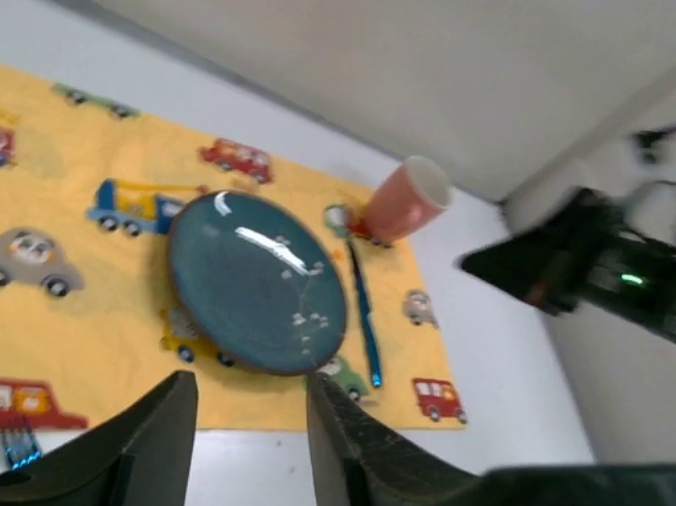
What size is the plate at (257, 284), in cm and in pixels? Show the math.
Real size ~ 20.8 cm
Edges: (179, 216), (336, 352)
Size in the image = sqrt((336 - 179)**2 + (352 - 216)**2) = 208 px
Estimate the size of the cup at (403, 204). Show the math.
Real size ~ 12.2 cm
Edges: (371, 235), (441, 170)
Size in the image = sqrt((441 - 371)**2 + (235 - 170)**2) = 96 px
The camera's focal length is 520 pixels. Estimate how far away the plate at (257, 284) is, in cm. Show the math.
Distance from the camera = focal length * real size / size in the image = 520 * 20.8 / 208 = 52.0 cm
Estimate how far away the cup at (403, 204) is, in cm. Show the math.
Distance from the camera = focal length * real size / size in the image = 520 * 12.2 / 96 = 66.1 cm
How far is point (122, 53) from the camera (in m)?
0.607
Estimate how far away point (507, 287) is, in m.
0.437
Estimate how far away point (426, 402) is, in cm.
61.6
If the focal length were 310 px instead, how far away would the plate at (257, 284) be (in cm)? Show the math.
Distance from the camera = focal length * real size / size in the image = 310 * 20.8 / 208 = 31.0 cm
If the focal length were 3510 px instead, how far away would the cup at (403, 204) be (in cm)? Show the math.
Distance from the camera = focal length * real size / size in the image = 3510 * 12.2 / 96 = 446.1 cm
